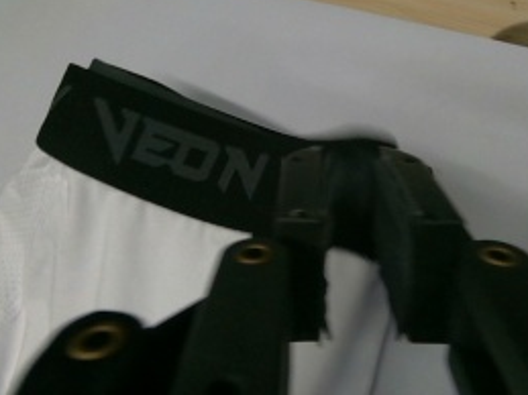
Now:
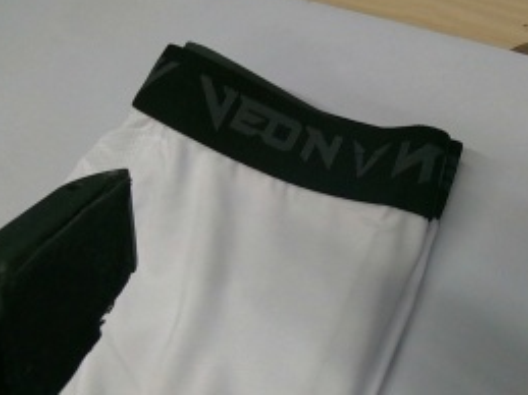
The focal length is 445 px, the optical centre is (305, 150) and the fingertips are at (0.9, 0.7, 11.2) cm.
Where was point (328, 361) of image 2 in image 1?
out of view
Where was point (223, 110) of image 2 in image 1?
[123, 139]
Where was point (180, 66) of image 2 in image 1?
[72, 90]
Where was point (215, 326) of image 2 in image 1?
out of view
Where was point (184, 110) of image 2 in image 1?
[80, 144]
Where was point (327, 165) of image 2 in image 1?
[248, 194]
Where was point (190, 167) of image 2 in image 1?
[93, 212]
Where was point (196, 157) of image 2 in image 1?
[100, 199]
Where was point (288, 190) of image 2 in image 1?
[205, 230]
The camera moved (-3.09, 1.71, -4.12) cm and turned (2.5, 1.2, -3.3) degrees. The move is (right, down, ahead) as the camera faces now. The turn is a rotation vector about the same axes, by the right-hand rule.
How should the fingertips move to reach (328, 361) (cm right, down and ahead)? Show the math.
In image 1: out of view, so can't triangulate
Estimated depth ≈ 16.0 cm
Right of the camera = (x - centre x) · depth / focal length = (328 - 305) · 16.0 / 445 = 0.8 cm
Down from the camera = (y - centre y) · depth / focal length = (361 - 150) · 16.0 / 445 = 7.6 cm
From the fingertips = (right, down, depth) - fingertips = (0.8, 7.6, 16.0) - (0.9, 0.7, 11.2) = (-0.1, 6.9, 4.8) cm
Is that point where the fingertips would close? no
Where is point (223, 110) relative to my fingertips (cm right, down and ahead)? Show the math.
In image 1: (123, 139)
Lens distortion: small
Corrected for the turn = (123, 139) rotated by (-2.5, -1.2, 3.3) degrees = (113, 148)
Shift in x = 113 - 223 = -110 px
Pixels from centre = 113 - 305 = -192 px
Depth = (focal length · move right - pixels from centre · move ahead) / shift = (445 · (-3.09) - (-192) · (-4.12)) / (-110) = (-1375.05 - 791.04) / (-110) = -2166.09 / (-110) = 19.7 cm
Right of the camera = (x - centre x) · depth / focal length = (223 - 305) · 19.7 / 445 = -3.6 cm
Down from the camera = (y - centre y) · depth / focal length = (110 - 150) · 19.7 / 445 = -1.8 cm
From the fingertips = (right, down, depth) - fingertips = (-3.6, -1.8, 19.7) - (0.9, 0.7, 11.2) = (-4.5, -2.5, 8.5) cm
Is that point where the fingertips would close? no
